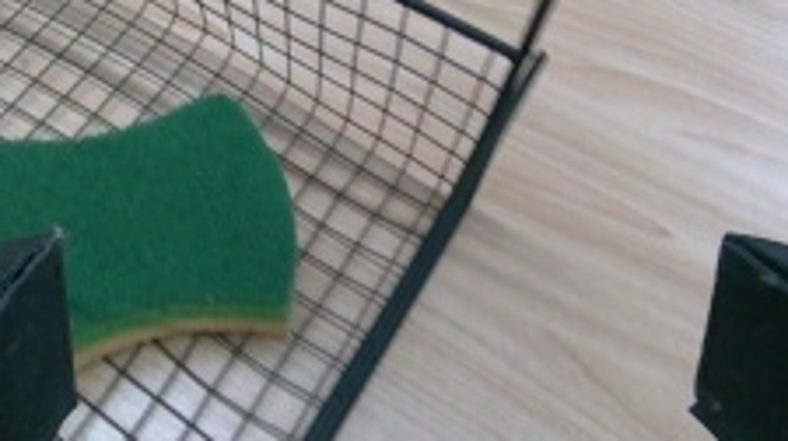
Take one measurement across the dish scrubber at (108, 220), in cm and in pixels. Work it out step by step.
True size ≈ 6.2 cm
Endpoints: (95, 138), (128, 345)
Size in the image = √((128 - 95)² + (345 - 138)²) = 210 px
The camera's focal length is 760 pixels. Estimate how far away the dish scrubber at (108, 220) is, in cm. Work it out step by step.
Distance from the camera = focal length × true size / size in the image = 760 × 6.2 / 210 = 22.4 cm
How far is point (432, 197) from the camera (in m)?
0.259
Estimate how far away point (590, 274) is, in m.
0.250
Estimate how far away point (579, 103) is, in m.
0.286
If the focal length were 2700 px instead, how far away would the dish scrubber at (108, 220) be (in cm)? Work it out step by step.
Distance from the camera = focal length × true size / size in the image = 2700 × 6.2 / 210 = 79.7 cm
